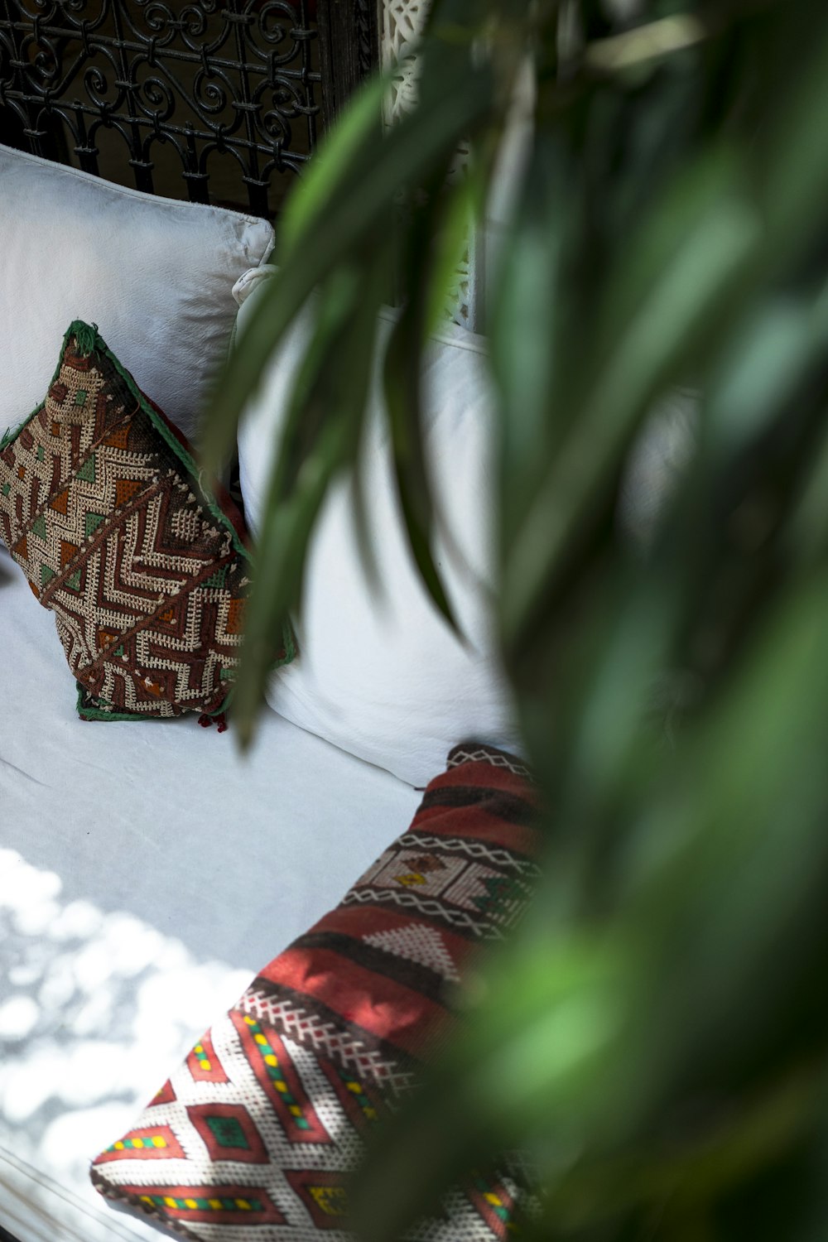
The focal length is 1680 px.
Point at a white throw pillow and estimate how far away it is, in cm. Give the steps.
Pixel: (395, 628)
Edge pixels: (384, 315), (410, 782)
Span in the image = sqrt((410 - 384)**2 + (782 - 315)**2) = 468 px
True span ~ 52.0 cm
Distance = focal length * true span / span in the image = 1680 * 52.0 / 468 = 186.7 cm
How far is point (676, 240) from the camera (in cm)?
80.3
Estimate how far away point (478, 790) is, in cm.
175.3
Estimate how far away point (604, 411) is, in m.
0.791
